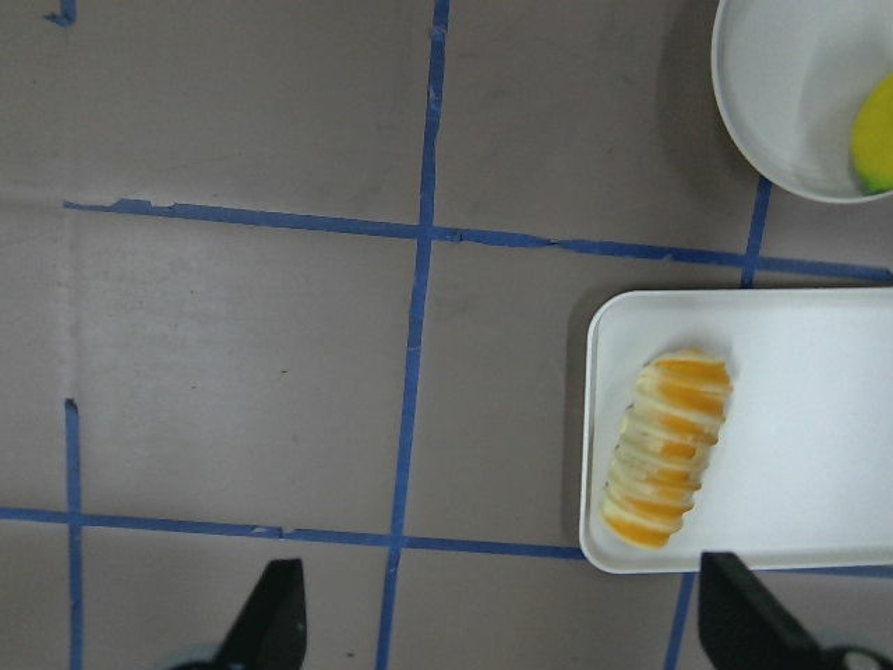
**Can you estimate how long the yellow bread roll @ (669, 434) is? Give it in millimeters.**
146 mm

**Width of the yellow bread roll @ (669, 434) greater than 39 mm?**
yes

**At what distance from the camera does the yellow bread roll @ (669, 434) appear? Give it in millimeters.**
448 mm

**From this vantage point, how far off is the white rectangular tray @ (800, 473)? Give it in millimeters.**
503 mm

